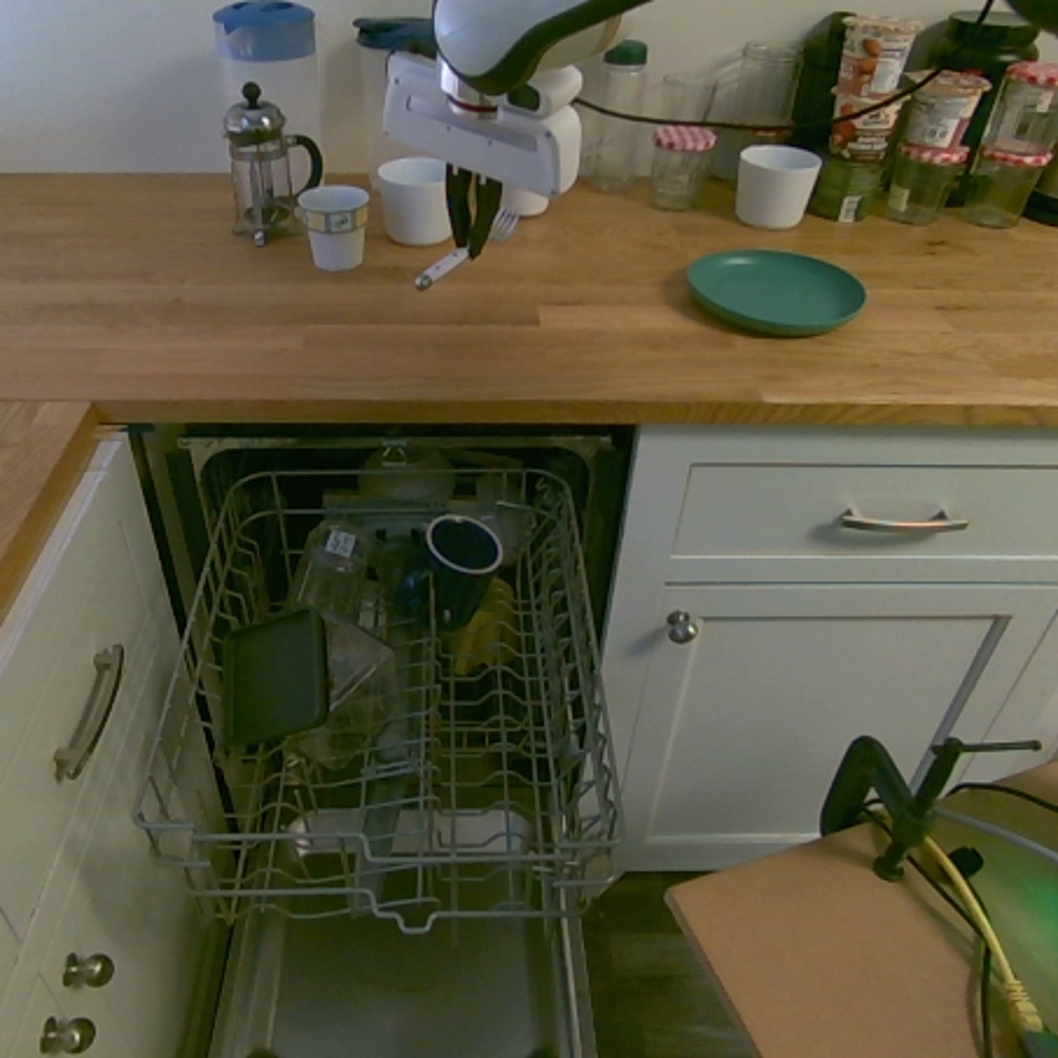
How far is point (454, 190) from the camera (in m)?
0.927
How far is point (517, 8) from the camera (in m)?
0.640
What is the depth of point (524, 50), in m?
0.655
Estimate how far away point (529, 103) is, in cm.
79.8
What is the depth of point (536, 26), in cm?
64.0
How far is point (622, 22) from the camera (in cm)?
72.2
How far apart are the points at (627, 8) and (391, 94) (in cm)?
34.3
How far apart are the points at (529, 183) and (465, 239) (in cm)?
11.9
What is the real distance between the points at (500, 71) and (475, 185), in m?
0.234
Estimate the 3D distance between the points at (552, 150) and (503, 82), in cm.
14.7
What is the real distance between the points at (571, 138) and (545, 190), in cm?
5.0
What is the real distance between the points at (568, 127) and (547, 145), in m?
0.025
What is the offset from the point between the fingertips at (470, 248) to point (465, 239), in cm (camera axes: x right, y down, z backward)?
-0.5, -0.7, 1.0
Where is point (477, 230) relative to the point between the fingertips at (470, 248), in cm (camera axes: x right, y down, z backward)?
0.6, -0.9, 3.6
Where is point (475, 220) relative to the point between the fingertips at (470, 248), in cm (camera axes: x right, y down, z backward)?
0.3, -1.7, 4.1
